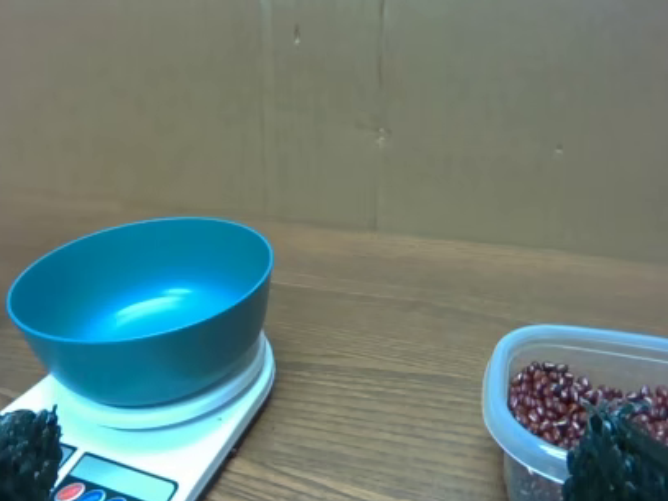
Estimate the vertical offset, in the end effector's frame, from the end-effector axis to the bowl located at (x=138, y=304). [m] The up/down move of the end effector in its own frame that lines it up with the bowl located at (x=138, y=304) is 0.15 m down.
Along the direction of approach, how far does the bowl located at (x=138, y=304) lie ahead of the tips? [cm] About 29 cm along the axis.
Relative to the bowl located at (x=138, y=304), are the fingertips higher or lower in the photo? In the photo, the fingertips appear lower than the bowl located at (x=138, y=304).
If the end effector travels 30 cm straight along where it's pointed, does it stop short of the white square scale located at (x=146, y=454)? No.
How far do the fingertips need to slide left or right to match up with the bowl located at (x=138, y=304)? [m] 0.15 m to the left to line up with the bowl located at (x=138, y=304).
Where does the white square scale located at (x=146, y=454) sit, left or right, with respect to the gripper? Should be left.
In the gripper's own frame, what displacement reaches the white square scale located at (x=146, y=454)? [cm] In gripper coordinates, the offset from the fingertips to the white square scale located at (x=146, y=454) is 10 cm to the left, 17 cm down and 16 cm forward.
